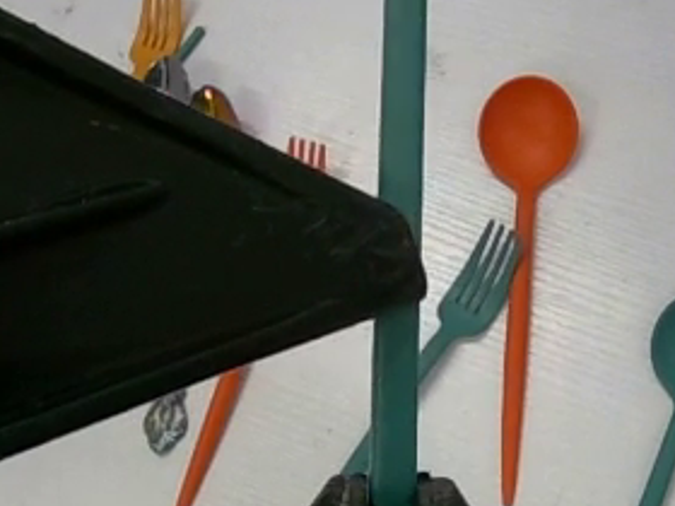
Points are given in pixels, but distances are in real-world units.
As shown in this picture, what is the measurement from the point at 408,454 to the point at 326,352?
0.897ft

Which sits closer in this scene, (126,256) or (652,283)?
(126,256)

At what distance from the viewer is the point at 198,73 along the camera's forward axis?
467mm

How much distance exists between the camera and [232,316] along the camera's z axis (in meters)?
0.118

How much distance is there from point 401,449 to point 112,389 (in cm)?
4.2

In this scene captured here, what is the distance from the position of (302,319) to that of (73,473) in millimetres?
336

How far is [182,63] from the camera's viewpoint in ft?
1.545

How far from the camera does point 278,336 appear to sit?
4.71 inches

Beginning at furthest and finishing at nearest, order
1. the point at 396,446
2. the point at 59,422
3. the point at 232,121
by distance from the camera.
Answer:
the point at 232,121 → the point at 396,446 → the point at 59,422

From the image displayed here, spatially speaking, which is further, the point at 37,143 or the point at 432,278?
the point at 432,278

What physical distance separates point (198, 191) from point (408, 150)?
0.029 m

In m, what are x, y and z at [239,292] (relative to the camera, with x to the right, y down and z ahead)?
(-0.012, 0.005, 0.118)

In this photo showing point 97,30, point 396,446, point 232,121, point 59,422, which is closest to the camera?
point 59,422

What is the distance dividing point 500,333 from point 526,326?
12 millimetres

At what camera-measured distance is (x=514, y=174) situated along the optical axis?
0.397 metres

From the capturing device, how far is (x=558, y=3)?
0.423 meters

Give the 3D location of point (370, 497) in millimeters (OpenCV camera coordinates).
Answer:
(5, 35, 131)

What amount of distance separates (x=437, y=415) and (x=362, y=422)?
3.2cm

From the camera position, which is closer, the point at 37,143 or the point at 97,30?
the point at 37,143

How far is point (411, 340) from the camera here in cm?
13.4

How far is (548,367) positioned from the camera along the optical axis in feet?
1.231

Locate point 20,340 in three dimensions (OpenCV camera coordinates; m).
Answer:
(-0.036, 0.010, 0.110)

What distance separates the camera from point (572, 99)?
1.336 ft
